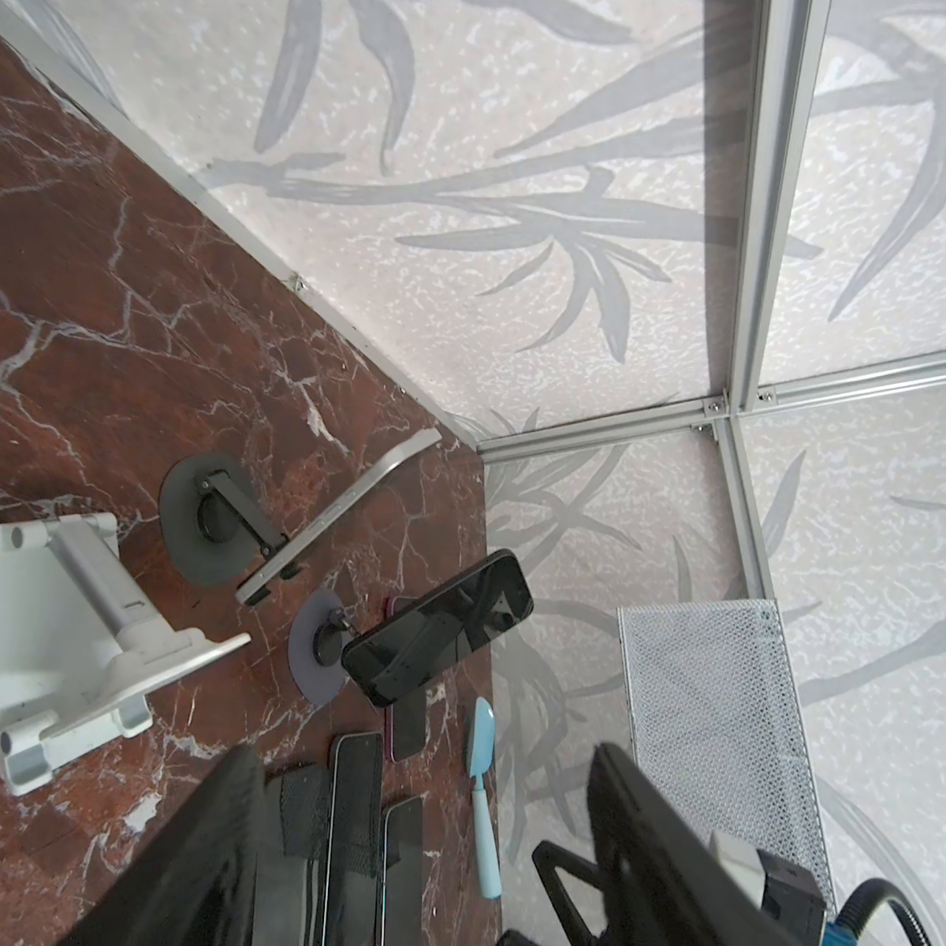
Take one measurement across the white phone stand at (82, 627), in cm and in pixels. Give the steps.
Actual span ≈ 11.6 cm
Edge pixels: (25, 522), (139, 731)
Apparent span = √((139 − 25)² + (731 − 522)²) = 238 px
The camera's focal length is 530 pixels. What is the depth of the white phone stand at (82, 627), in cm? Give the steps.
Depth = focal length × actual span / apparent span = 530 × 11.6 / 238 = 25.8 cm
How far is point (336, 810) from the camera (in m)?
0.420
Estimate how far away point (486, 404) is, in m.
0.798
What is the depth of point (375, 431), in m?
0.573
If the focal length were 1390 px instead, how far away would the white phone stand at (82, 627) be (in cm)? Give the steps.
Depth = focal length × actual span / apparent span = 1390 × 11.6 / 238 = 67.7 cm
